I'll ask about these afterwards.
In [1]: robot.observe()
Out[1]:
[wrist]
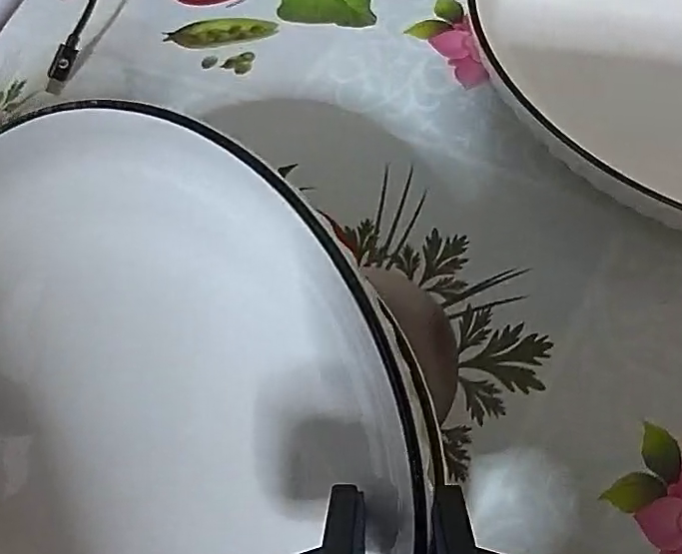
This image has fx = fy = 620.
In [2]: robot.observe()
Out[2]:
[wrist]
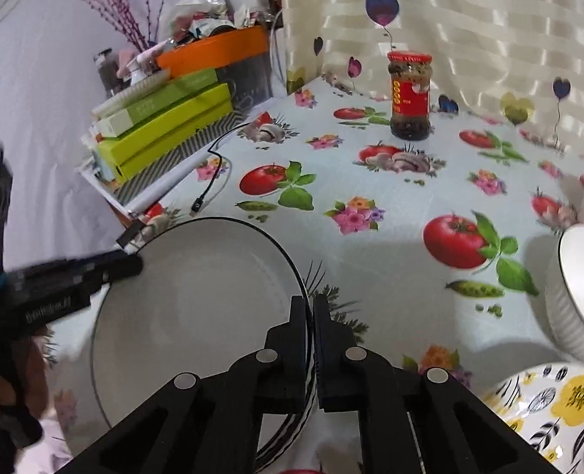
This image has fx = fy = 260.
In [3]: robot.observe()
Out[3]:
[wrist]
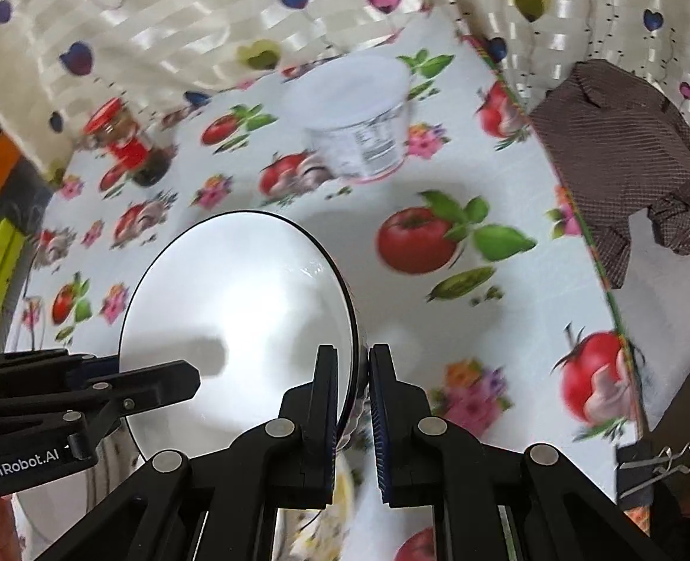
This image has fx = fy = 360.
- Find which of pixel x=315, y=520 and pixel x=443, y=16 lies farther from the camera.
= pixel x=443, y=16
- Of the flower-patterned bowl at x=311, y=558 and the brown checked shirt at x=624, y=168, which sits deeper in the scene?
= brown checked shirt
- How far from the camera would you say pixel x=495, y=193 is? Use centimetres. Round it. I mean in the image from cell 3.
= 29
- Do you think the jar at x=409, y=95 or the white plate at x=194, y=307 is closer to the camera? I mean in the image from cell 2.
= white plate
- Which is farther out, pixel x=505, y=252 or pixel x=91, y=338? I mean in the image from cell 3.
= pixel x=91, y=338
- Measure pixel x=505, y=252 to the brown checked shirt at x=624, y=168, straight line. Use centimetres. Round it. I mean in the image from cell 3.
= 34
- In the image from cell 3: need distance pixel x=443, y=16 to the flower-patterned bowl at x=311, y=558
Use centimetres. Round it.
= 56
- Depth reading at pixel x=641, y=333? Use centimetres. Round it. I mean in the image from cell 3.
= 39
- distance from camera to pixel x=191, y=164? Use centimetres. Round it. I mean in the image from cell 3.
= 46
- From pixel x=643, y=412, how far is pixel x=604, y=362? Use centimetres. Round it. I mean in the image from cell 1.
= 2
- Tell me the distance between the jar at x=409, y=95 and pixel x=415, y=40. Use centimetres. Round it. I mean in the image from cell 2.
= 17
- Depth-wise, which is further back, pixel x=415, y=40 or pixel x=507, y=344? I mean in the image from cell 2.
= pixel x=415, y=40
